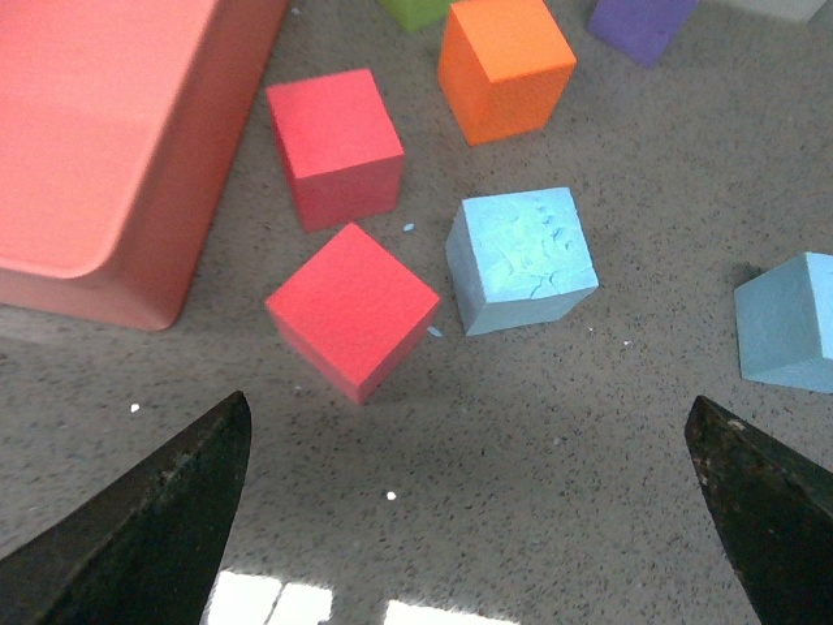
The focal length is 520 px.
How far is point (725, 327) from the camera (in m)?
0.334
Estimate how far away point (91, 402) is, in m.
0.270
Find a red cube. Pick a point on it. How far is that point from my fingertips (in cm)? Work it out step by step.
Where the fingertips would meet: at (461, 429), depth ≈ 10.2 cm
Red cube: at (340, 149), depth ≈ 27.1 cm
Forward = object depth − fingertip depth = 27.1 − 10.2 = 16.9 cm
Right of the fingertips ≈ -4.8 cm
Down from the fingertips ≈ -11.1 cm
Straight-line distance = √(forward² + right² + down²) = √(16.9² + (-4.8)² + (-11.1)²) = 20.8 cm
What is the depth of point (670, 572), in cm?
27.9
